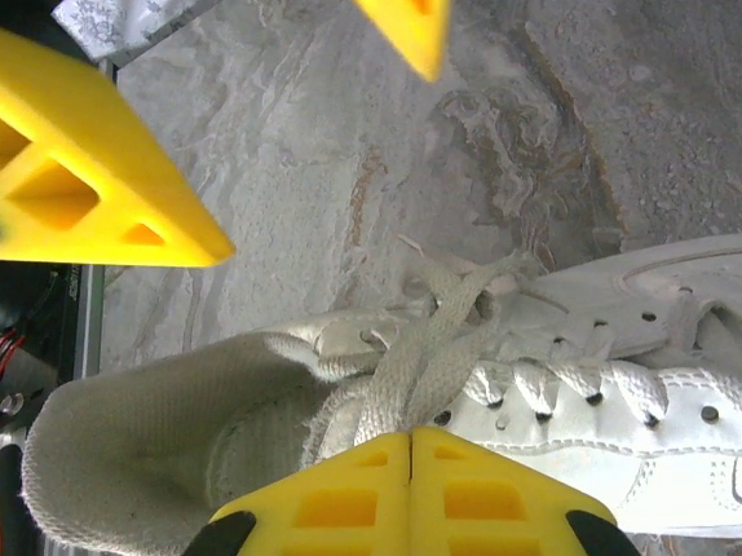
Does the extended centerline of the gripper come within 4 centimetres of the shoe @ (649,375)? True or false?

False

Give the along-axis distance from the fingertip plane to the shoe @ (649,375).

27 millimetres

